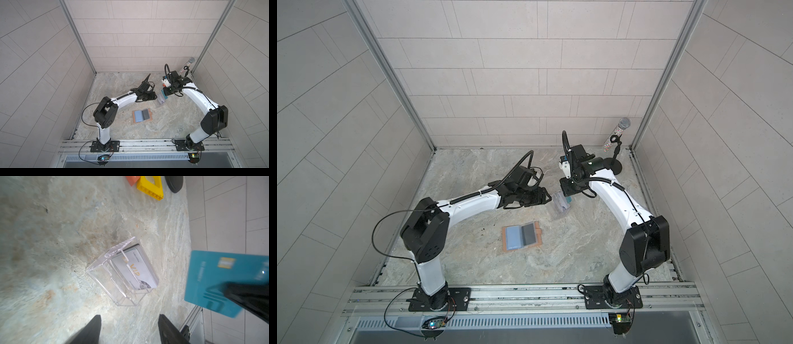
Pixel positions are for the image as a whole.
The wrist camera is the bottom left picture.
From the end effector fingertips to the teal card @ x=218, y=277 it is 5.1 inches.
